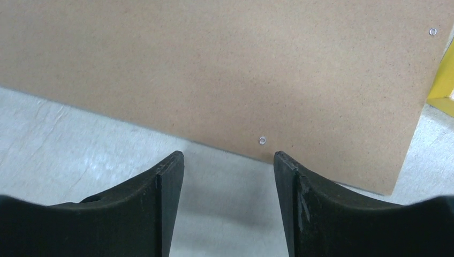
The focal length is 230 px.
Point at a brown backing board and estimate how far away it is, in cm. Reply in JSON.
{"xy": [225, 70], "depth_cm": 15.1}
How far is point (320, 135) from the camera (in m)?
0.160
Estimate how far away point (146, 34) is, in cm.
14.6
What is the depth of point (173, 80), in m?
0.149
